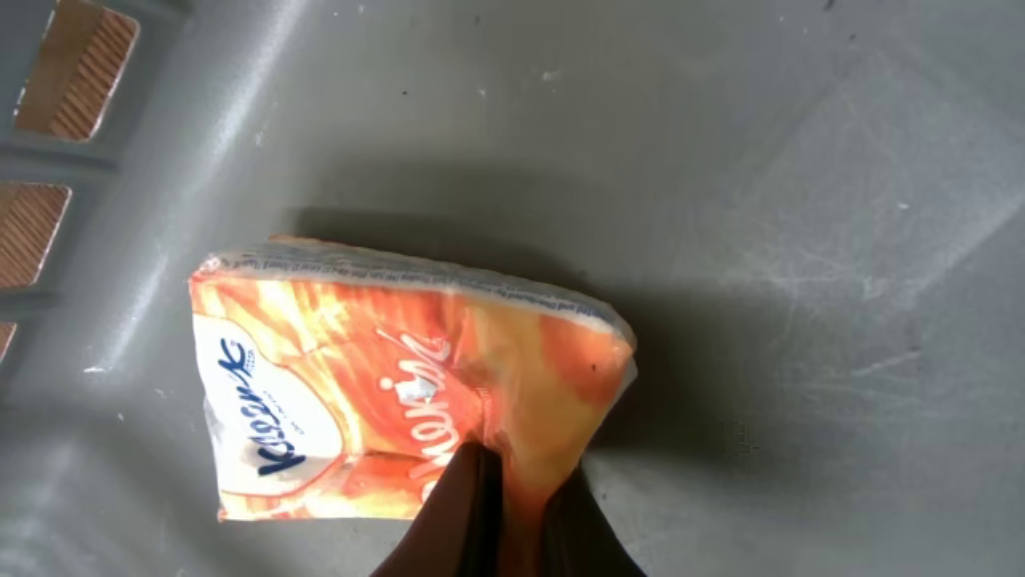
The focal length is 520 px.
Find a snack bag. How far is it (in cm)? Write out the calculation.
Location: (378, 355)
Opposite edges: (203, 378), (629, 382)
Size in pixels = sqrt((629 - 203)^2 + (382 - 378)^2) = 426 px
Physical size ≈ 7.4 cm
Distance from the camera = focal length * physical size / size in pixels = 520 * 7.4 / 426 = 9.0 cm
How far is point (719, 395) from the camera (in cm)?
9.5
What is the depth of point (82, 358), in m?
0.128
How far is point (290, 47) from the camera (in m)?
0.103
